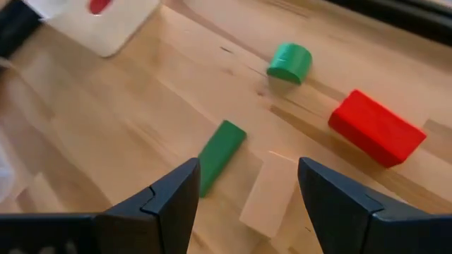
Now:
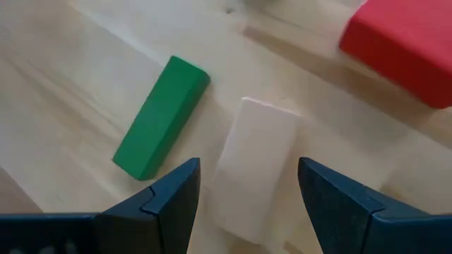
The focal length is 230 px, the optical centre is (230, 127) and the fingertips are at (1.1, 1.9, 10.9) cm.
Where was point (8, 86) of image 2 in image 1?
[106, 127]
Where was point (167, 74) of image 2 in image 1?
[221, 131]
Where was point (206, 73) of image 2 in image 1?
[245, 132]
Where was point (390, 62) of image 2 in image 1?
[357, 138]
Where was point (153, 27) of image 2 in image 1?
[212, 99]
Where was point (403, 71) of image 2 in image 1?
[364, 144]
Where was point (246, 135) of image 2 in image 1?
[270, 174]
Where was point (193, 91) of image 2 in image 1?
[236, 143]
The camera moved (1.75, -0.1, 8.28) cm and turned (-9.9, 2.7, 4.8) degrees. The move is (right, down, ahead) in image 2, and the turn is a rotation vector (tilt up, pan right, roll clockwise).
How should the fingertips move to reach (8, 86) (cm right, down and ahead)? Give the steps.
In image 1: (106, 127)
Lens distortion: small
Corrected for the turn = (106, 127) rotated by (9.9, -2.7, -4.8) degrees = (89, 98)
Disparity in x = 89 − 8 = 81 px
Pixels from centre = 89 − 230 = -141 px
Depth = (focal length × move right − pixels from centre × move ahead) ÷ disparity = (230 × 1.75 − (-141) × 8.28) ÷ 81 = (402.5 − (-1167.48)) ÷ 81 = 1569.98 ÷ 81 = 19.4 cm
Right of the camera ≈ -19.1 cm
Down from the camera ≈ -3.5 cm
From the fingertips = (right, down, depth) − fingertips = (-19.1, -3.5, 19.4) − (1.1, 1.9, 10.9) = (-20.2, -5.4, 8.5) cm
Between the fingers? no
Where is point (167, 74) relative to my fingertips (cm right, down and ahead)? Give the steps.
In image 1: (221, 131)
Lens distortion: small
Corrected for the turn = (221, 131) rotated by (9.9, -2.7, -4.8) degrees = (209, 92)
Disparity in x = 209 − 167 = 42 px
Pixels from centre = 209 − 230 = -21 px
Depth = (focal length × move right − pixels from centre × move ahead) ÷ disparity = (230 × 1.75 − (-21) × 8.28) ÷ 42 = (402.5 − (-173.88)) ÷ 42 = 576.38 ÷ 42 = 13.7 cm
Right of the camera = (x − centre x) × depth ÷ focal length = (167 − 230) × 13.7 ÷ 230 = -3.8 cm
Down from the camera = (y − centre y) × depth ÷ focal length = (74 − 127) × 13.7 ÷ 230 = -3.2 cm
From the fingertips = (right, down, depth) − fingertips = (-3.8, -3.2, 13.7) − (1.1, 1.9, 10.9) = (-4.9, -5.1, 2.8) cm
Between the fingers? no
